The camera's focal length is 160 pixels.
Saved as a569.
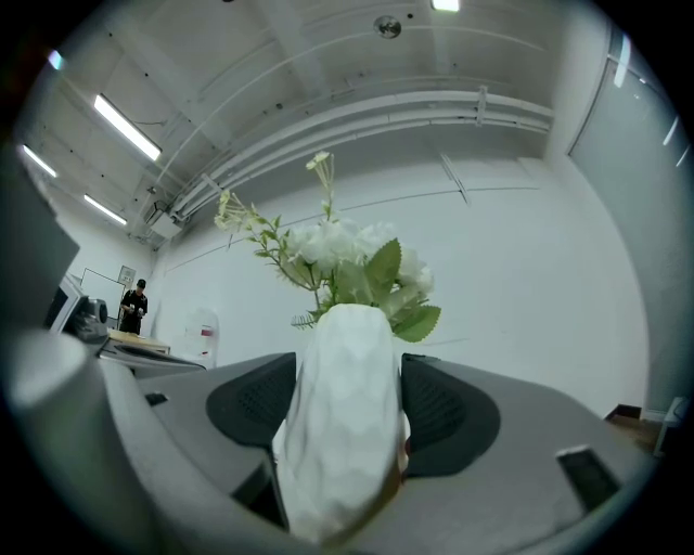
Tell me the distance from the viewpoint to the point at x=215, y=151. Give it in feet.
5.4
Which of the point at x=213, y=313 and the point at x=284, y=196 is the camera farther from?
point at x=284, y=196
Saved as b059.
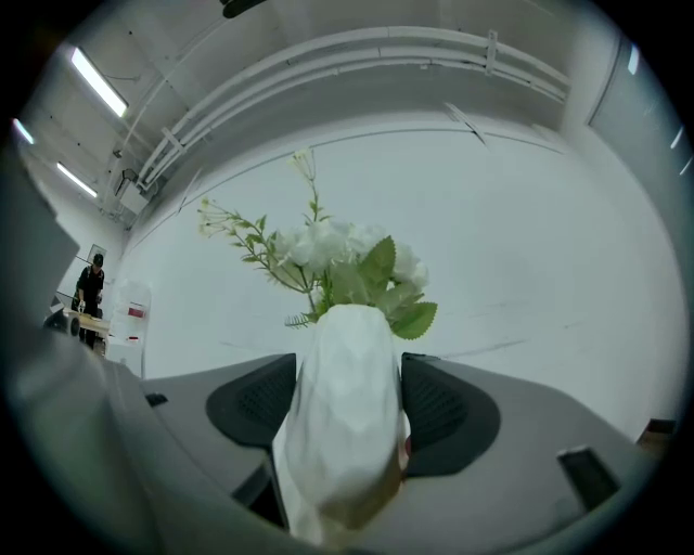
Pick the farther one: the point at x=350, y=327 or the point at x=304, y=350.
point at x=304, y=350
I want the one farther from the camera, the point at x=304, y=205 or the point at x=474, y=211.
point at x=304, y=205
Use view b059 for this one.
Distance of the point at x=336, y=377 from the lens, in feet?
0.2
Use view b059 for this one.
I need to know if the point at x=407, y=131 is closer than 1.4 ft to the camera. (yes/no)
no
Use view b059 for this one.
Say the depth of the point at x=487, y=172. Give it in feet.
2.0
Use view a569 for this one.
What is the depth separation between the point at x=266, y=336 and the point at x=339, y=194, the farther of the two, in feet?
1.2
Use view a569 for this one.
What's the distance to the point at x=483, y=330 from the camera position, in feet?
2.9
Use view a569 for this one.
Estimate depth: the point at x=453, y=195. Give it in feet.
4.2
